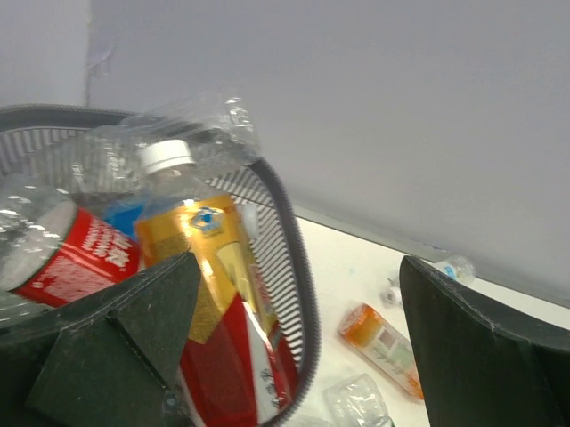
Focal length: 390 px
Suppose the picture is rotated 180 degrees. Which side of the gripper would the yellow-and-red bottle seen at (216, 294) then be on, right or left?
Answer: right
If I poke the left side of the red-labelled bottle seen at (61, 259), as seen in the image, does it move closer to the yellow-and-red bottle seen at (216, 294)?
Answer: yes
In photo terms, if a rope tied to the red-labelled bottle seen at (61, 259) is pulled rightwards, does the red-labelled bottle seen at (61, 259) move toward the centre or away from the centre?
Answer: toward the centre
